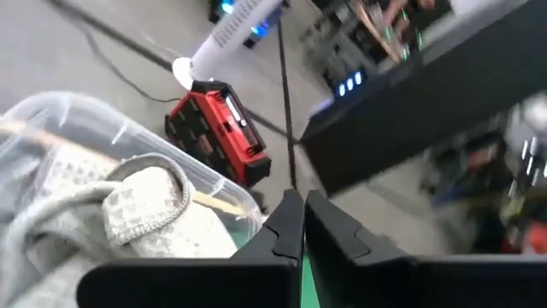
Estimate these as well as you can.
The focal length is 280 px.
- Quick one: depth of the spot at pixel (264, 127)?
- Approximately 210.9 centimetres.
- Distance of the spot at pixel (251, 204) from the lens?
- 25.5 centimetres, roughly.
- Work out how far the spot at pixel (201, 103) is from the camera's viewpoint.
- Approximately 127.4 centimetres.
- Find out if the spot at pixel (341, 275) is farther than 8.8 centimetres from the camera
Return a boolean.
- false
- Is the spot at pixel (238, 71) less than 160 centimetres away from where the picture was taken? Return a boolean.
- false
